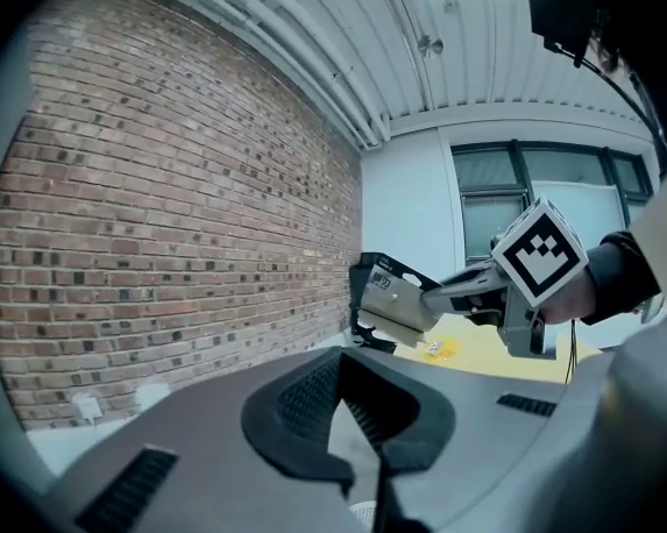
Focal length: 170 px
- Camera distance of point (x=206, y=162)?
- Approximately 66 centimeters.
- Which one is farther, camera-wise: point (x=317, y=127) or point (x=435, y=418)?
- Point (x=317, y=127), I'd say.
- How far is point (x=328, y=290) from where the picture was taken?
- Depth: 152 centimeters.
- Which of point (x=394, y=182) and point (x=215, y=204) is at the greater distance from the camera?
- It's point (x=394, y=182).
